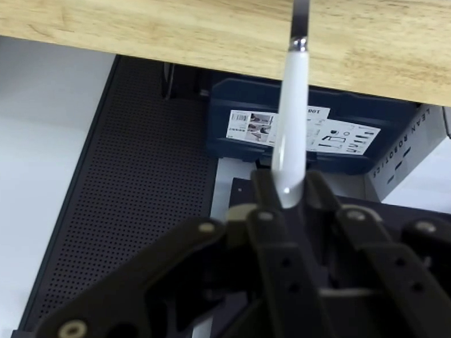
Q1. Roughly how long would you say the white handle seen at (288, 151) is?
A1. 0.058m

Q2. How far away from the viewer does the white handle seen at (288, 151) sit?
A2. 0.157m

Q3. Would you mind estimating how wide the white handle seen at (288, 151) is?
A3. 0.011m

